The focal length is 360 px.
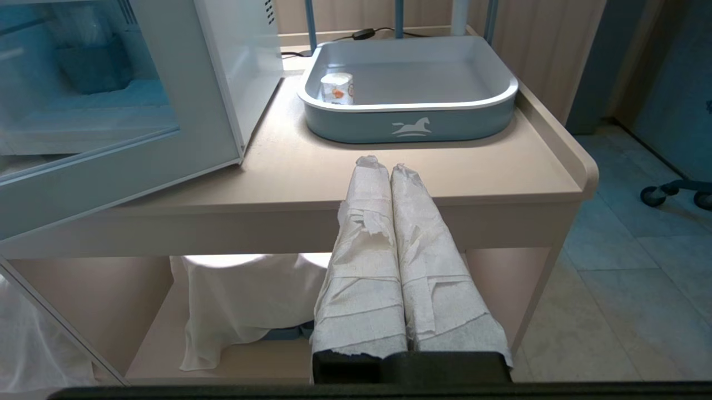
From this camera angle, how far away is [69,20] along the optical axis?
0.574m

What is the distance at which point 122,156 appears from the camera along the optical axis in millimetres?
435

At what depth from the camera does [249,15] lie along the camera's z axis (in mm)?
557

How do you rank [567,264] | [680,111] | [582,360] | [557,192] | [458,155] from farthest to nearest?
[680,111] → [567,264] → [582,360] → [458,155] → [557,192]

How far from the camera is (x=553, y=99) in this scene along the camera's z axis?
3.530 ft

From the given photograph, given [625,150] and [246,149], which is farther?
[625,150]

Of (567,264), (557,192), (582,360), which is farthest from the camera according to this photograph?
(567,264)

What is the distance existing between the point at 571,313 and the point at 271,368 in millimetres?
1093

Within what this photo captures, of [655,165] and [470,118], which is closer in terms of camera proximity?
[470,118]

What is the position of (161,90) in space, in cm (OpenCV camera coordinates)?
(-33.2, -18.8, 61.1)

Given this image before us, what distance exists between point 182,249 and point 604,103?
2.417 meters

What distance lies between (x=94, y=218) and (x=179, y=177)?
0.400ft

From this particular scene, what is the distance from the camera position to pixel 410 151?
524 mm

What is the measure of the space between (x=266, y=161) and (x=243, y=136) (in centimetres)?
4.8

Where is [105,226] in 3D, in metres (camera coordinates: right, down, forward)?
(-0.340, 0.035, 0.486)

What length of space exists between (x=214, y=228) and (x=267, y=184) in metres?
0.094

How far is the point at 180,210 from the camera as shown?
0.463 metres

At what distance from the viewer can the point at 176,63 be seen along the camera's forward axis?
1.340ft

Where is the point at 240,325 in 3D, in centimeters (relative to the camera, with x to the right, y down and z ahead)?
(-25.5, 27.3, 78.7)

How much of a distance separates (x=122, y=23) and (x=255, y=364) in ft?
2.360

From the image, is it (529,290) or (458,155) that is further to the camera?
(529,290)

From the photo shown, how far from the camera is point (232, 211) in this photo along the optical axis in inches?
18.24

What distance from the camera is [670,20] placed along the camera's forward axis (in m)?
1.885
